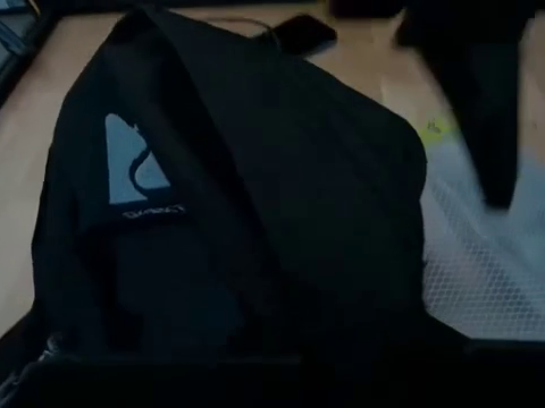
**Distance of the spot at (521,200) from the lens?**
Approx. 33.5 cm.

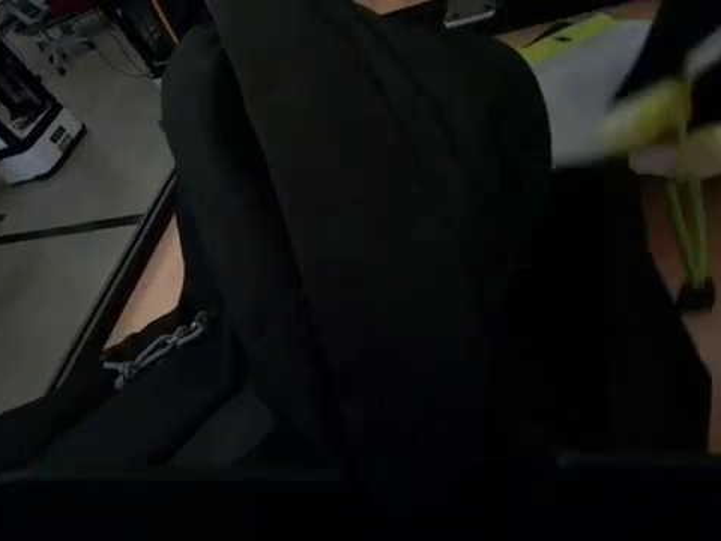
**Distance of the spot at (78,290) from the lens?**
Approx. 207.3 cm.

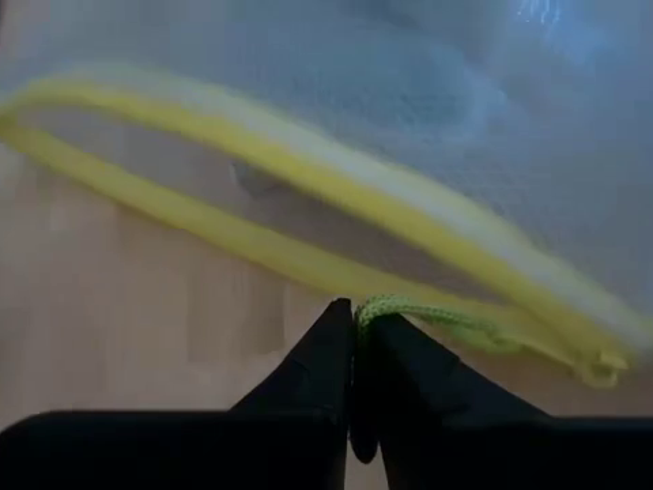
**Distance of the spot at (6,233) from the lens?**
Approx. 23.1 cm.

